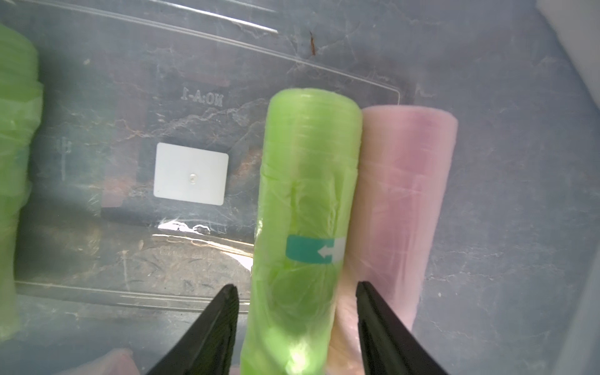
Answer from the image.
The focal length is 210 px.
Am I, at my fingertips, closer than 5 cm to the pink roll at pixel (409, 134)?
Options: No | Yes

No

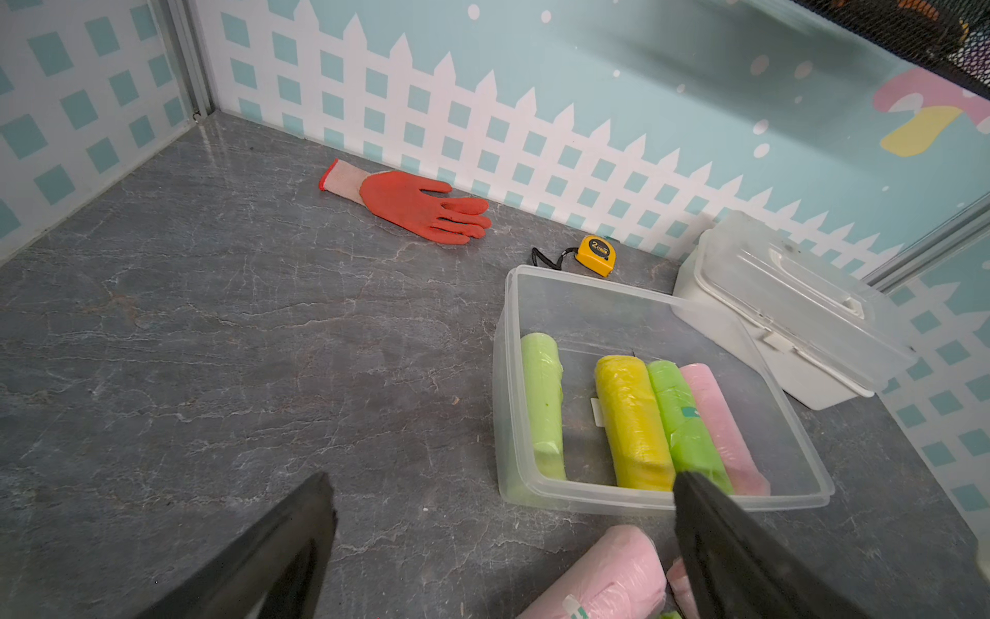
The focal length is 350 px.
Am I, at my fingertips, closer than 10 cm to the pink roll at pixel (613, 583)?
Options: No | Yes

No

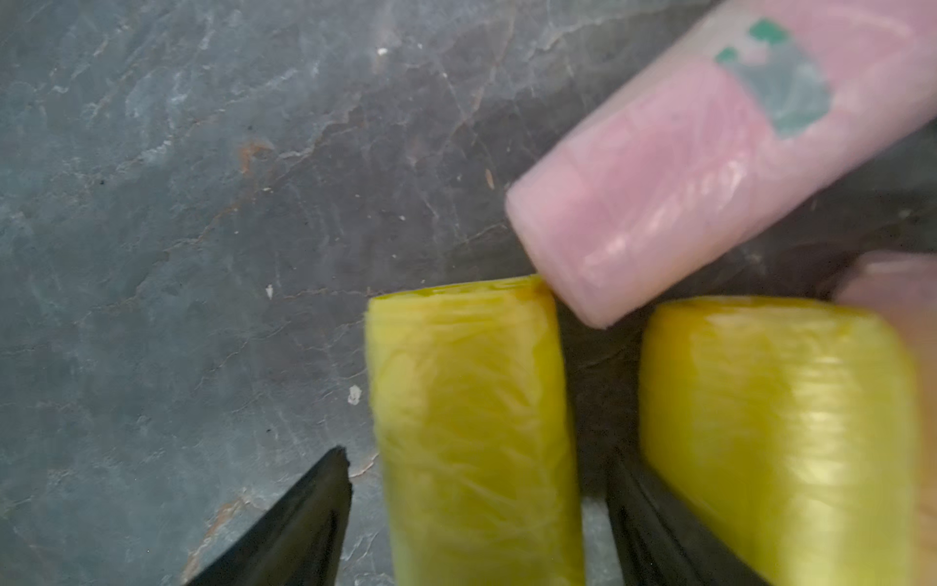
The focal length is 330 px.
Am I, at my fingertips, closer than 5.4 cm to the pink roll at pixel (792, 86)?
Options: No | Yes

No

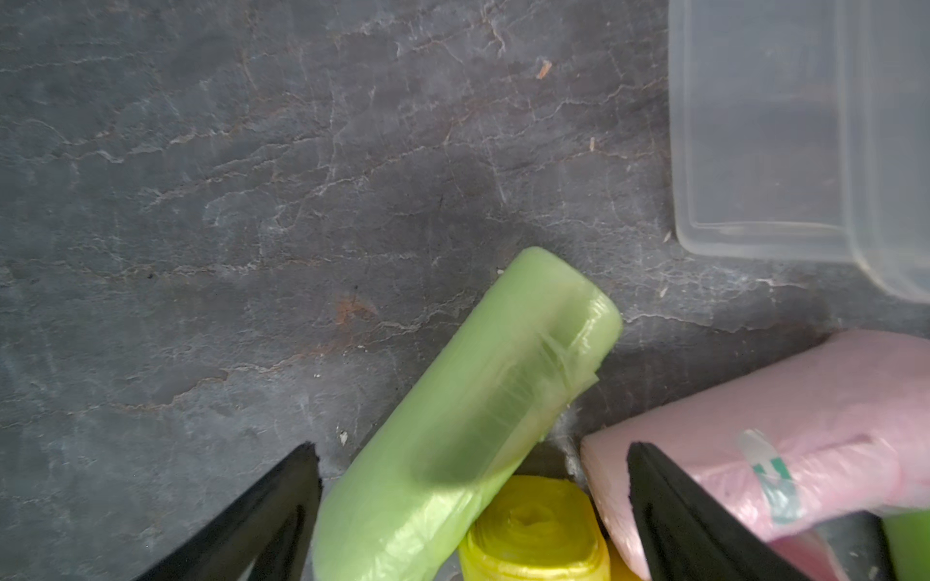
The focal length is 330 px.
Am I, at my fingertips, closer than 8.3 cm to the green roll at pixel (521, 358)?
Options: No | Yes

Yes

